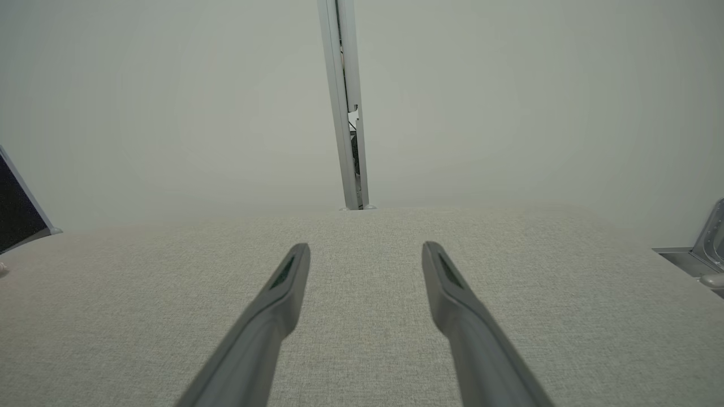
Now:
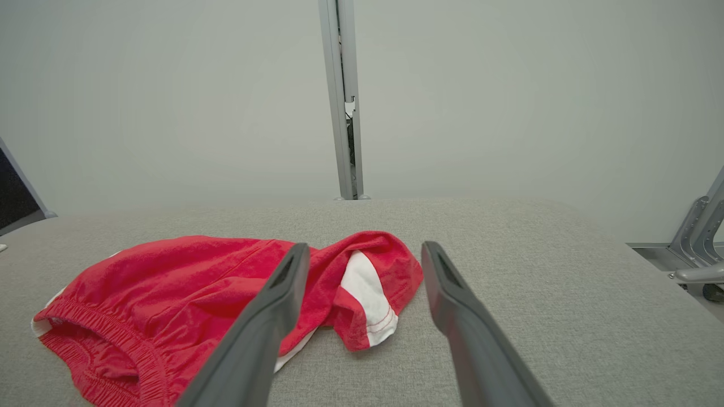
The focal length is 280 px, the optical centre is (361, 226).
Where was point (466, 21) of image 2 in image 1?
[469, 25]
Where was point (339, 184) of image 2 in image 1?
[344, 195]
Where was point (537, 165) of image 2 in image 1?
[548, 170]
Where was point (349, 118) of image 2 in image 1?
[354, 130]
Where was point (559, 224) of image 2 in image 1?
[579, 231]
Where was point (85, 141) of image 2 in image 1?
[90, 157]
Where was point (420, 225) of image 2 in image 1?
[429, 235]
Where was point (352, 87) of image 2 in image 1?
[355, 96]
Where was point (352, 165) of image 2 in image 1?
[356, 175]
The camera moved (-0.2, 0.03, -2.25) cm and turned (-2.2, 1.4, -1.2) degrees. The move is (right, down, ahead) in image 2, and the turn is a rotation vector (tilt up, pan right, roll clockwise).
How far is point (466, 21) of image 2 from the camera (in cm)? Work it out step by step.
Match in image 1: (469, 25)
Lens distortion: small
Without the rotation = (469, 25) rotated by (2.2, -1.4, 1.2) degrees = (469, 13)
Disparity in y = 13 - 21 = -8 px, too small to triangulate
Depth by eye ~ 57.5 cm
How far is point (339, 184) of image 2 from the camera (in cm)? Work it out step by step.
Match in image 1: (344, 195)
Lens distortion: small
Without the rotation = (344, 195) rotated by (2.2, -1.4, 1.2) degrees = (338, 184)
Disparity in x = 338 - 339 = -1 px, too small to triangulate
Depth by eye ~ 78.4 cm
